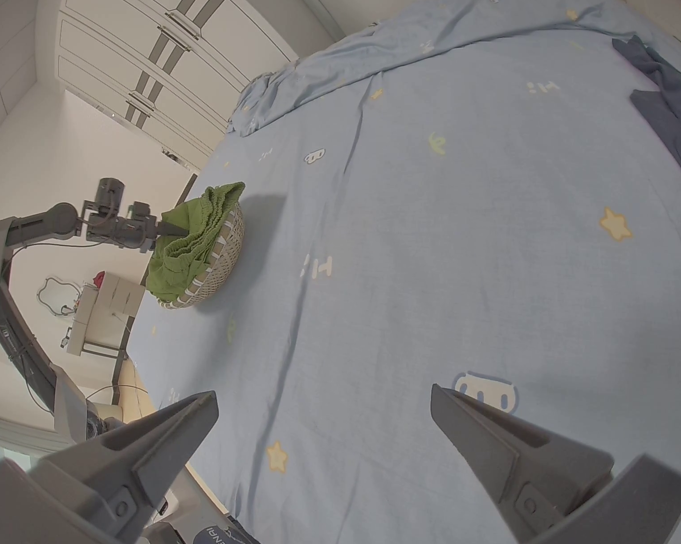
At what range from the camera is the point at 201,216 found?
0.358 m

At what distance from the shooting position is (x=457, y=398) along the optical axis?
0.075m

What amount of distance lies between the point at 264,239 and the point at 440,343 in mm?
324

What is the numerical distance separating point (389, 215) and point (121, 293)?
3297mm

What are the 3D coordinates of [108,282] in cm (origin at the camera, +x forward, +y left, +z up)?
(194.4, 276.8, -9.8)

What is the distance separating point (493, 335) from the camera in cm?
17.0

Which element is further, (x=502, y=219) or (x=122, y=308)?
(x=122, y=308)

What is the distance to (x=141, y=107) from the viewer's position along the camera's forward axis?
1.146 metres

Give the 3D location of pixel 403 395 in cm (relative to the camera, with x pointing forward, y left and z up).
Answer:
(18.6, -5.8, -10.9)

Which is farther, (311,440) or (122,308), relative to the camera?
(122,308)

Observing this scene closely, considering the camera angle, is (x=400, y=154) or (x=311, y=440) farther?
(x=400, y=154)

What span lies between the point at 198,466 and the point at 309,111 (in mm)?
813

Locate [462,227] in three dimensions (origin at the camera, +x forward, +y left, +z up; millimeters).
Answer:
(220, -124, 45)

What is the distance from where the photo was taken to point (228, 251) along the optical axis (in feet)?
1.233

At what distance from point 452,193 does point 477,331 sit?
151mm

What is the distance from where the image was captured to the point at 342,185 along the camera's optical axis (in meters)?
0.339

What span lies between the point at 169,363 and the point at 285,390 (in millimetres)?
385

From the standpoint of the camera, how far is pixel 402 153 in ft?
0.994

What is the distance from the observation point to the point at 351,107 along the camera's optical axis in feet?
1.413

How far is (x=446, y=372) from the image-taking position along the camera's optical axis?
17.7 cm

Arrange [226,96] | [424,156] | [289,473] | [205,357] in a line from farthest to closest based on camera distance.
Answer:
[226,96]
[205,357]
[424,156]
[289,473]

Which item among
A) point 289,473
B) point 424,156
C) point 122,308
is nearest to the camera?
point 289,473

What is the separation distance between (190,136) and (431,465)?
224.0 centimetres
